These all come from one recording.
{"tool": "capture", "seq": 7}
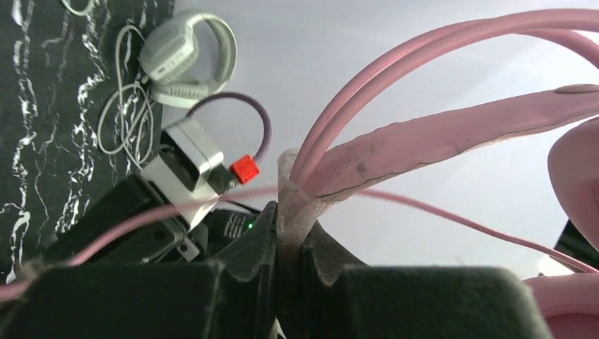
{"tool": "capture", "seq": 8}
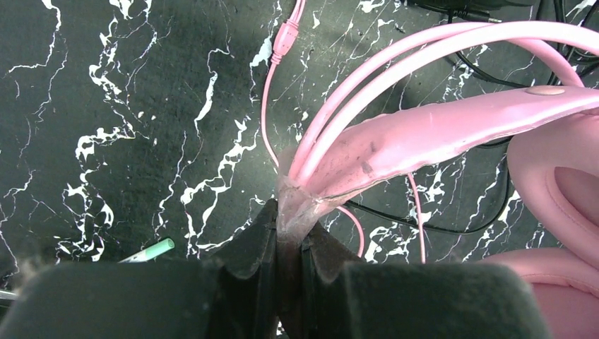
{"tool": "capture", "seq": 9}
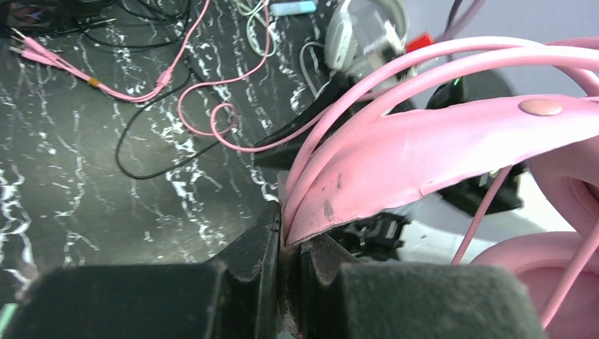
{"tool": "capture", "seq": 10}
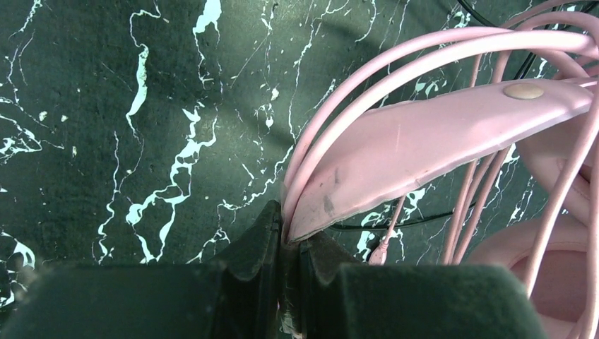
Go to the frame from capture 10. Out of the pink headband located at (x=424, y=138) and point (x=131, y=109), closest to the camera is the pink headband located at (x=424, y=138).
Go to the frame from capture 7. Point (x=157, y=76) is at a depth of 539 millimetres.
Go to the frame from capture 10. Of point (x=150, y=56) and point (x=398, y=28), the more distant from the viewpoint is point (x=398, y=28).
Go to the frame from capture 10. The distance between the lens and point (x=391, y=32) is 230 millimetres.
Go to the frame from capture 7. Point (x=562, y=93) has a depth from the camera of 102 millimetres.
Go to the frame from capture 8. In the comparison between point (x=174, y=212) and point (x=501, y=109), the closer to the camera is point (x=501, y=109).
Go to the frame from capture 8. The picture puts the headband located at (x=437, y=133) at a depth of 102 millimetres.
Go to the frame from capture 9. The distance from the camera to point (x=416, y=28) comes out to 691 millimetres.
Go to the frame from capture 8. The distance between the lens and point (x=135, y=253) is 342 millimetres.
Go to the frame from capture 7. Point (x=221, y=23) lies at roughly 608 millimetres from the camera.
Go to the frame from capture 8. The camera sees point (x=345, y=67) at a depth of 282 millimetres.
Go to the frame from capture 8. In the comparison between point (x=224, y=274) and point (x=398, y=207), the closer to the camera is point (x=224, y=274).
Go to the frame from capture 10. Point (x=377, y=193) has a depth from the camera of 98 millimetres.
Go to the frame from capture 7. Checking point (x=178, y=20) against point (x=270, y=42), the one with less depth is point (x=178, y=20).
